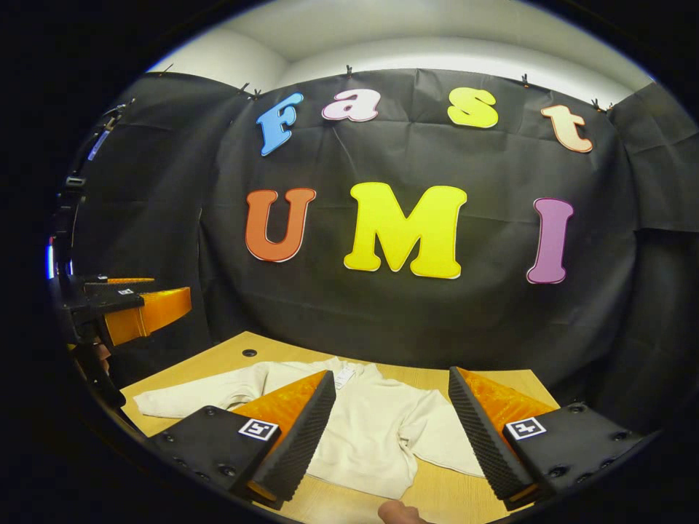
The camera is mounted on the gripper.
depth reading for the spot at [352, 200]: 0.749m
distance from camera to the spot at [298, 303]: 0.847m
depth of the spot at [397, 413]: 0.456m
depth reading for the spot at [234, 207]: 0.897m
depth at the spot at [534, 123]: 0.539m
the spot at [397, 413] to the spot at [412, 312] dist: 0.372m
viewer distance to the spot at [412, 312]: 0.720m
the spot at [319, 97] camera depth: 0.754m
